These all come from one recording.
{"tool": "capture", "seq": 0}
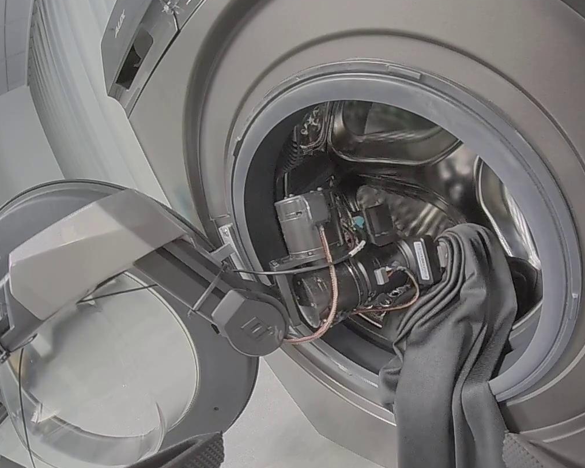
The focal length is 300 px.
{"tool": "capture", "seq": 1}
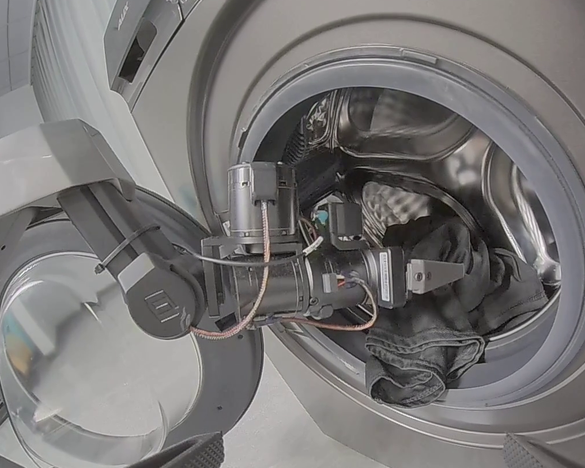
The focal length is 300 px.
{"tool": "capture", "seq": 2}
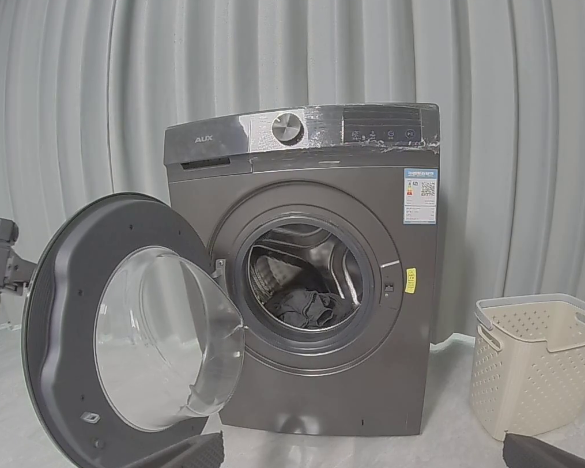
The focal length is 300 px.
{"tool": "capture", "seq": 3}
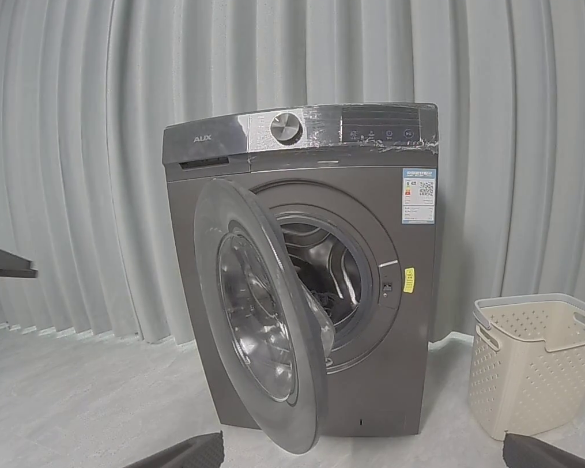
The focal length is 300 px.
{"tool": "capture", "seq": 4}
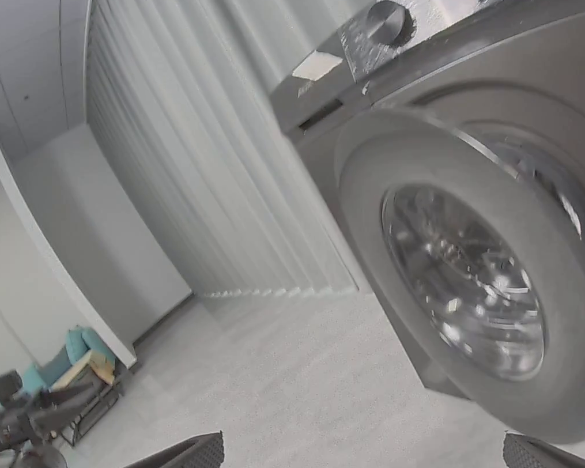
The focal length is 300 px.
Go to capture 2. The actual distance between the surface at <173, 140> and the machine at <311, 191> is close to 0.331 meters.
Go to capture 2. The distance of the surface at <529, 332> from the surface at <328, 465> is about 0.744 meters.
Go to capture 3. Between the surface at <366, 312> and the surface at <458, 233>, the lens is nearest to the surface at <366, 312>.
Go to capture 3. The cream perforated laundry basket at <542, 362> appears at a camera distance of 0.497 meters.
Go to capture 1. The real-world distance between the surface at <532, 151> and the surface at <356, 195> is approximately 0.467 meters.
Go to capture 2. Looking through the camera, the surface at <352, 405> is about 0.671 meters away.
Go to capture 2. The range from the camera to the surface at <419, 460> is 0.576 meters.
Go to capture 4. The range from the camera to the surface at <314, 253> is 1.609 meters.
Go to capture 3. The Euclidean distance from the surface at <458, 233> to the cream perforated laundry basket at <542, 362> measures 0.638 meters.
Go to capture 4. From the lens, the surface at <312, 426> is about 0.845 meters away.
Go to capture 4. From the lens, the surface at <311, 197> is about 1.385 meters away.
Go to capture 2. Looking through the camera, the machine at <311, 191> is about 0.611 meters away.
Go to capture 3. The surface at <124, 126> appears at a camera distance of 1.260 meters.
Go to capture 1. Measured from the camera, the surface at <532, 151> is 0.113 meters away.
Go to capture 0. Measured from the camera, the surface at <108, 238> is 0.217 meters away.
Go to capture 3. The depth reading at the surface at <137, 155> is 1.280 meters.
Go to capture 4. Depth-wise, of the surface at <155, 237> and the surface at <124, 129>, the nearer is the surface at <124, 129>.
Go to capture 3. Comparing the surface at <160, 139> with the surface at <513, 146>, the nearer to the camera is the surface at <513, 146>.
